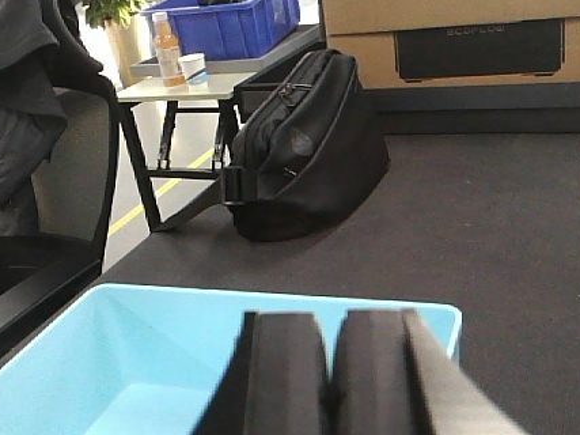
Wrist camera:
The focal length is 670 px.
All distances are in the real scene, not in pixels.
The vector from the spot at [546, 72] to the spot at [452, 144] has a length of 17.3 centimeters.
The spot at [25, 163] and the spot at [209, 295] are 90.3 centimeters apart.
Seen from the camera, the spot at [452, 144] lies at a depth of 102.0 centimeters.
Relative to the camera, the spot at [25, 163] sits at a depth of 132.4 centimeters.
Between the spot at [432, 310] and the spot at [166, 63], the distance is 145.0 centimeters.
Of the spot at [522, 363] and the spot at [546, 72], the shallower in depth is the spot at [522, 363].
Relative to the camera, the spot at [166, 63] sits at a depth of 178.0 centimeters.
Judging by eye, the spot at [432, 310] is 47.9 centimeters from the camera.
